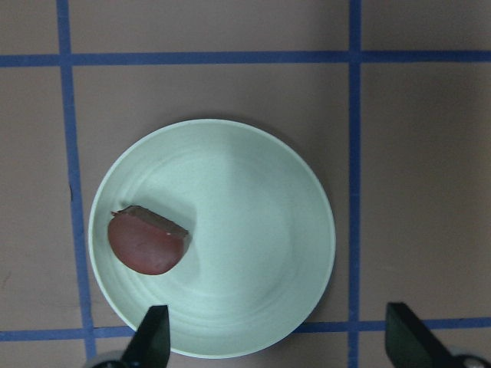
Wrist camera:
The arm's lateral step to align the jaws with the pale green plate @ (251,276) is 0.01m to the left.
Counting only the direction the gripper points, the pale green plate @ (251,276) is ahead of the jaw tips by 0.15m.
